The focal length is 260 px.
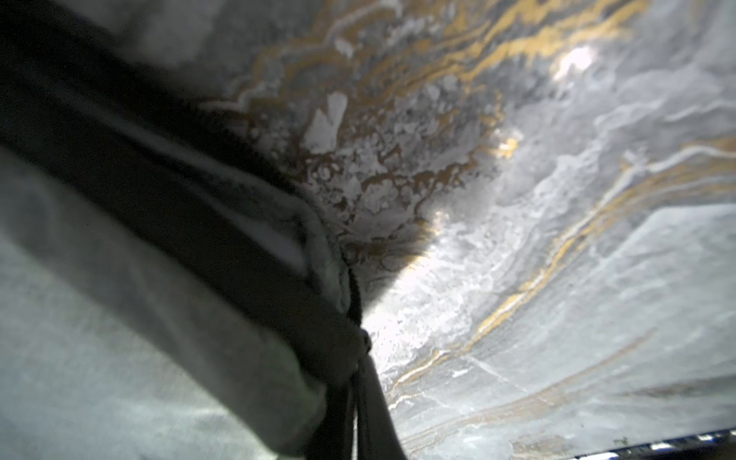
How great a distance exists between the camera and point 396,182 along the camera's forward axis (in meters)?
0.070

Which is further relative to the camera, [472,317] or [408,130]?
[472,317]

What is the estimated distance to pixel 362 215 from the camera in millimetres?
77

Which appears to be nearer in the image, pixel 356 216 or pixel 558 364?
pixel 356 216

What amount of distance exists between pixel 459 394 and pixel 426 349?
0.038 meters

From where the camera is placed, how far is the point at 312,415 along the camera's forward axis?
2.56 inches

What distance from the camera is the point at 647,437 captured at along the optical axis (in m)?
0.119

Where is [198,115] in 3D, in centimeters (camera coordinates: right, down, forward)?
(-4.3, -2.8, 6.8)

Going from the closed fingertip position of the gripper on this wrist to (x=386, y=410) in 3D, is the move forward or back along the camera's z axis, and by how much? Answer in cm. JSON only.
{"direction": "back", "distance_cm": 2.7}

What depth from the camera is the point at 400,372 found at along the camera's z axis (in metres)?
0.123

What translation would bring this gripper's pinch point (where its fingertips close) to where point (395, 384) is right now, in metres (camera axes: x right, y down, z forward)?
(0.017, 0.023, 0.035)

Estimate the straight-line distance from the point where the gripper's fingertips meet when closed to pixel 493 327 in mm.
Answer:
51

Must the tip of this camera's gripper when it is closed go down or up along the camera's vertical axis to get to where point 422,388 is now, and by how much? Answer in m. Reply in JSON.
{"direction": "down", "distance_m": 0.024}

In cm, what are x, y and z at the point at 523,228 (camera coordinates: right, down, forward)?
(4.5, 0.0, 7.1)

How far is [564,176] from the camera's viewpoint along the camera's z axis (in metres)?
0.062

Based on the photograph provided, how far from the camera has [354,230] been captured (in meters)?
0.081

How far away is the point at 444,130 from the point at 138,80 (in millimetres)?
78

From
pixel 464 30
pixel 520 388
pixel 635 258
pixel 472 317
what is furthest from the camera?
pixel 520 388

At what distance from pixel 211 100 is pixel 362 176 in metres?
0.042

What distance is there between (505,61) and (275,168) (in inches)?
2.34

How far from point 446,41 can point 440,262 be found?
56 mm

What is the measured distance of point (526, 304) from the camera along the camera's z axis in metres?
0.086

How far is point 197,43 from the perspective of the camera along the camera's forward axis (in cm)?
5.9

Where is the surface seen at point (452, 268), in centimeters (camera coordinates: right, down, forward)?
(3.0, 1.2, 8.3)

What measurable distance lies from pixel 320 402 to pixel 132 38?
0.094 metres

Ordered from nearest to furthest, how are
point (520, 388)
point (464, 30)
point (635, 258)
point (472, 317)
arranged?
point (464, 30), point (635, 258), point (472, 317), point (520, 388)

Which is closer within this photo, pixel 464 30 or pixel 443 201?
pixel 464 30
